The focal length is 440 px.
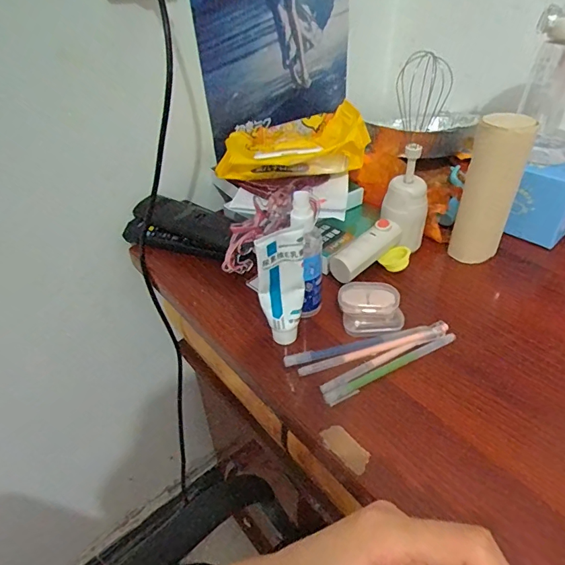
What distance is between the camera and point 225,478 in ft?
2.425

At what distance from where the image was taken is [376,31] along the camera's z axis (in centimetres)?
73.5

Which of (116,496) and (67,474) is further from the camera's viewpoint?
(116,496)

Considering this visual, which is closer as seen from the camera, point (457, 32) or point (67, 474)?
point (457, 32)

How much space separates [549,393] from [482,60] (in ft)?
1.751

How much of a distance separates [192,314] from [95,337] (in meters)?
0.253

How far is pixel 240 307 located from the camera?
539mm

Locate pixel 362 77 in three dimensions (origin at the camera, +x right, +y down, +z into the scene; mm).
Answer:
(142, -361, 769)

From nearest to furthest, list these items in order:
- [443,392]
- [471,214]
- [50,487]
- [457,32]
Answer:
[443,392]
[471,214]
[457,32]
[50,487]

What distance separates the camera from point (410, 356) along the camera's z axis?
1.375 ft

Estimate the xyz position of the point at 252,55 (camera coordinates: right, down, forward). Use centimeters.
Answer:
(-4.1, -31.5, 60.5)

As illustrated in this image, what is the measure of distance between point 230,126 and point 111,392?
20.11 inches

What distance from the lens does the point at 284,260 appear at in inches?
15.31

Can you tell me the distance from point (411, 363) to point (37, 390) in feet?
1.942

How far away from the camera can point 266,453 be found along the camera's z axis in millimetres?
1053

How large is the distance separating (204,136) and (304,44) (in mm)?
210

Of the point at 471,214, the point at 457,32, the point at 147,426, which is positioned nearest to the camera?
the point at 471,214

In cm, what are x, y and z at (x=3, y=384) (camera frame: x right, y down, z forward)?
(-41.3, 15.1, 64.6)

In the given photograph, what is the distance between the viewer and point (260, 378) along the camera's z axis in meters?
0.509

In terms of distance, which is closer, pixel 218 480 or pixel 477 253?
pixel 477 253

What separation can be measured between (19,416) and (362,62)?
815 mm

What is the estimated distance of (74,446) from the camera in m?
0.793

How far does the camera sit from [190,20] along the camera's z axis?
529mm
